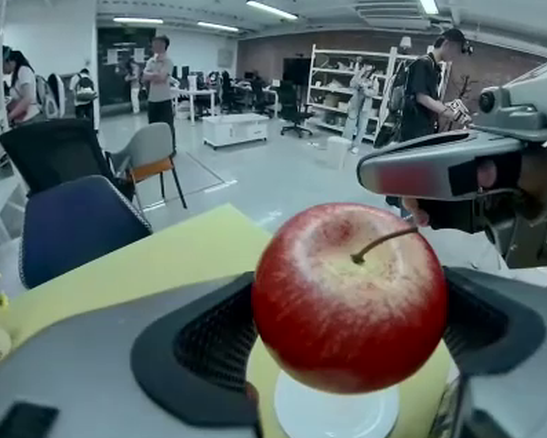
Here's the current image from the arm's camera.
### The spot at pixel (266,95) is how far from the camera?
17.0 feet

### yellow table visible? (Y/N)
Y

